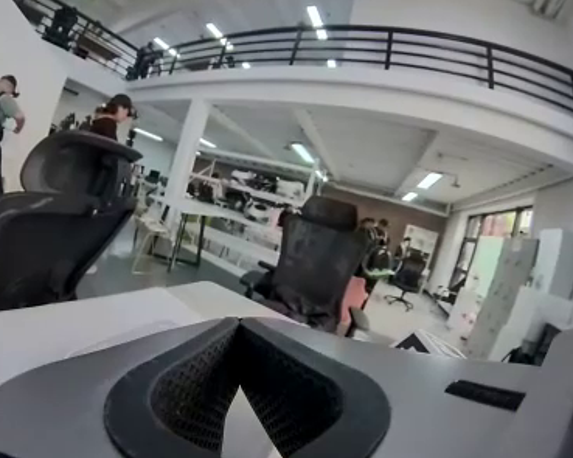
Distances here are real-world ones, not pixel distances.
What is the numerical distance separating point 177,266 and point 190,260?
1.156 feet

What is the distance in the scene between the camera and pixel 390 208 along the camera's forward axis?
255.40 inches

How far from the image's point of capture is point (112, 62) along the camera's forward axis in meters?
3.262

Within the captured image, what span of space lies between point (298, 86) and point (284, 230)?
2003 mm

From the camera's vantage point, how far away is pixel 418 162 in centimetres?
371.5

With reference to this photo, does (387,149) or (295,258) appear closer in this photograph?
(295,258)

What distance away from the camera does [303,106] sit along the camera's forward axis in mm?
2606

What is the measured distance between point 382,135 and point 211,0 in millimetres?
4148

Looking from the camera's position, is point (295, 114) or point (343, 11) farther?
point (343, 11)

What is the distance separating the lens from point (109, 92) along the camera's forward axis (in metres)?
3.183

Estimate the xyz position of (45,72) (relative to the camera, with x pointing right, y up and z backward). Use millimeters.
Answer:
(-2751, 1838, -1470)

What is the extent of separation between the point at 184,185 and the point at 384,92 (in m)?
2.801

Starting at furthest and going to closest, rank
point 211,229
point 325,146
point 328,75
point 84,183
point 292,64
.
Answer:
point 325,146
point 211,229
point 292,64
point 328,75
point 84,183

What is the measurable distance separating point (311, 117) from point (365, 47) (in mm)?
1285

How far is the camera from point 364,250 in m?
1.354

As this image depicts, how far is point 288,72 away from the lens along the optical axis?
2453mm

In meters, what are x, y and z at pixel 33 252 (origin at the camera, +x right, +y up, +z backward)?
(-0.548, -0.071, -0.336)

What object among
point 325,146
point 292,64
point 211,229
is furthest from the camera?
point 325,146

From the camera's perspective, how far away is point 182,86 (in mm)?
3021

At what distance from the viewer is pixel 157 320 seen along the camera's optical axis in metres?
0.474

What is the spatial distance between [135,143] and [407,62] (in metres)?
6.713

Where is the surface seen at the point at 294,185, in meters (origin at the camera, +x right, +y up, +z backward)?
(0.101, 0.516, -2.796)
